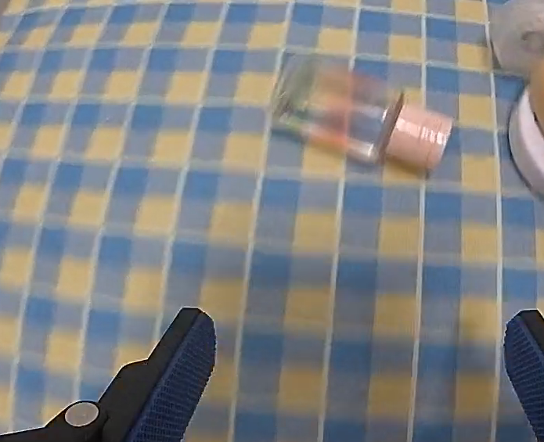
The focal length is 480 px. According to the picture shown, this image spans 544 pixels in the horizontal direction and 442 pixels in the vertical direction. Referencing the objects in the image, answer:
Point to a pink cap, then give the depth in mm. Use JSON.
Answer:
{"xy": [419, 138], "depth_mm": 152}

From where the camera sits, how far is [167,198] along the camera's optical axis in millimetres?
174

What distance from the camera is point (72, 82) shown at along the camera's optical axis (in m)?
0.195

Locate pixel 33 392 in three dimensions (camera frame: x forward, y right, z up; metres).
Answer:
(0.158, -0.092, -0.064)

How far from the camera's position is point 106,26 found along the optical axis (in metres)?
0.202

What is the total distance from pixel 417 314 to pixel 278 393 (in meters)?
0.053

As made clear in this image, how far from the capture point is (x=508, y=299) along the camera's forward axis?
15.2cm

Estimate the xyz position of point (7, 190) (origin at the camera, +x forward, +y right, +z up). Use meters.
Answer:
(0.183, -0.114, 0.011)

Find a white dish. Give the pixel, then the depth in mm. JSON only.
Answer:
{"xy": [533, 165], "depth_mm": 153}

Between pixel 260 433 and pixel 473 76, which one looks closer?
pixel 260 433

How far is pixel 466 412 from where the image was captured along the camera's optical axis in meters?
0.142

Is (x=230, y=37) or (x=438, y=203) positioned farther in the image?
(x=230, y=37)

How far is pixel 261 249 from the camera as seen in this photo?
0.166m

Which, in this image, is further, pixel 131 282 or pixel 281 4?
pixel 281 4

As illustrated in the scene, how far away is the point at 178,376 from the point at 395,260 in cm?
9.1

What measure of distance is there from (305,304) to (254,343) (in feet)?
0.070

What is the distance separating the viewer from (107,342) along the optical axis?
162 millimetres

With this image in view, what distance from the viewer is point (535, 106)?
0.483 feet

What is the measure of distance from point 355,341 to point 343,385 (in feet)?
0.050
